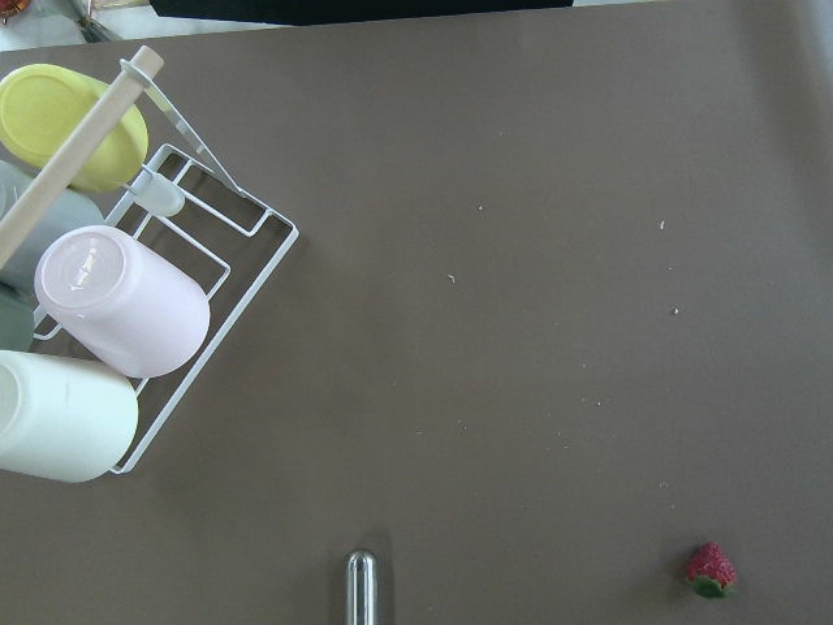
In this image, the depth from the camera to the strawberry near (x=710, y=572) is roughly 16.5 inches.
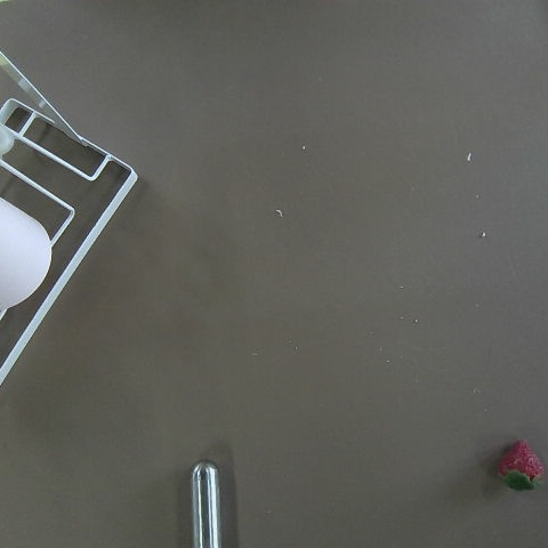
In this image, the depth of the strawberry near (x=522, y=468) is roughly 16.0 inches.
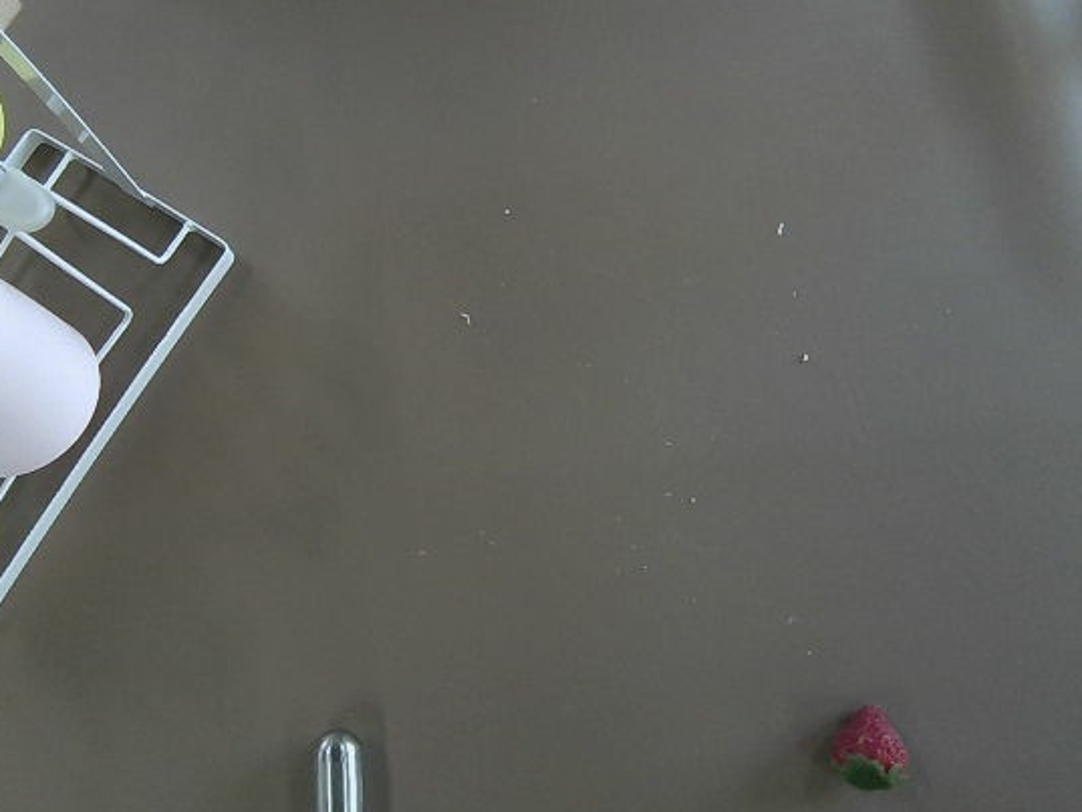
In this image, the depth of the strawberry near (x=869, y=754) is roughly 16.8 inches.
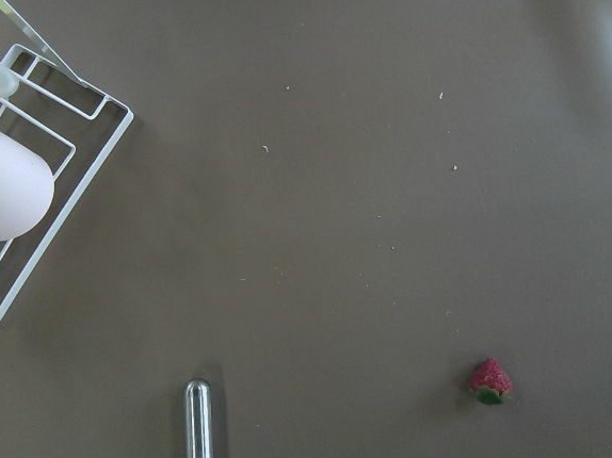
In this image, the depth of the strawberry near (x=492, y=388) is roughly 16.0 inches.
